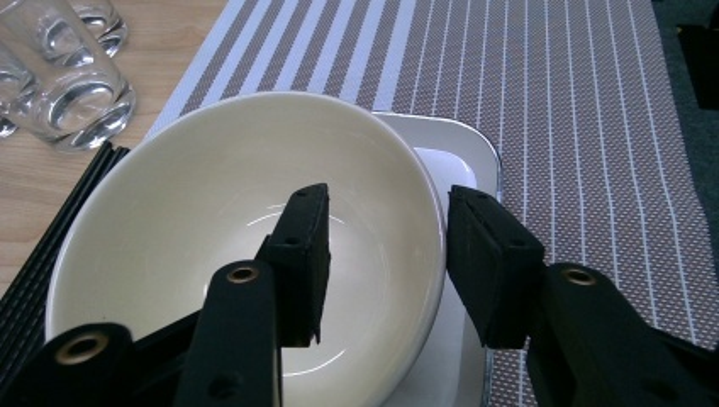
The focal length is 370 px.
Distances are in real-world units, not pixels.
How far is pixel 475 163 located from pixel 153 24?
276mm

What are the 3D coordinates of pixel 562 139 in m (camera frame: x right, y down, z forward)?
(0.109, -0.034, 0.196)

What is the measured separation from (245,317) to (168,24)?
0.310 meters

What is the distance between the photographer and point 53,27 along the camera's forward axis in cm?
23.9

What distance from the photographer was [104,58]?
232mm

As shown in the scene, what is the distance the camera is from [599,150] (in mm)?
190

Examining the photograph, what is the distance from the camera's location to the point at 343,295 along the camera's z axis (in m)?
0.161

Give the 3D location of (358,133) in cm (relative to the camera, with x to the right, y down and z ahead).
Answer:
(0.0, -2.6, 13.4)

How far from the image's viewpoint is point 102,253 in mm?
126

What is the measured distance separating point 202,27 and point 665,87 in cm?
31.1

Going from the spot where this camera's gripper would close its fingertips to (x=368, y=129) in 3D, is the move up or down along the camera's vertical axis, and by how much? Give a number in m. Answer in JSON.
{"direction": "up", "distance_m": 0.033}

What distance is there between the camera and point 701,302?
0.493 ft

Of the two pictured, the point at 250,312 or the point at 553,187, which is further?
the point at 553,187

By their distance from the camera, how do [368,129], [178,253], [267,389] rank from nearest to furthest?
[267,389], [368,129], [178,253]

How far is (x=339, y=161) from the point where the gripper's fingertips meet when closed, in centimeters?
4.7

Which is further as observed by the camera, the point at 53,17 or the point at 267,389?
the point at 53,17

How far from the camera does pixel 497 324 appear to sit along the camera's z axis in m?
0.075

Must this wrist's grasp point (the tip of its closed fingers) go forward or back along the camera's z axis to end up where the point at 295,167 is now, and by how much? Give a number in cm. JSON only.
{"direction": "forward", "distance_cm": 4.6}

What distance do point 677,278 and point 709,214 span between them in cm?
4.3

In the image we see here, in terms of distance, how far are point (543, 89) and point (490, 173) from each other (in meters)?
0.079

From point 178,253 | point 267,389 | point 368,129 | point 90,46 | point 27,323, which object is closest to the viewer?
point 267,389

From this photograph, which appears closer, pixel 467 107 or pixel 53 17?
pixel 467 107

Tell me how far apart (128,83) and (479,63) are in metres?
0.232

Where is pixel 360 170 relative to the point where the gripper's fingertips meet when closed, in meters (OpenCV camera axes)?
(-0.008, -0.020, 0.032)

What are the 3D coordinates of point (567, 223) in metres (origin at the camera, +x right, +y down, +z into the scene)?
(0.099, 0.009, 0.173)

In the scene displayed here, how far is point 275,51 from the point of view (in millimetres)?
258

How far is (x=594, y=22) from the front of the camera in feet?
0.773
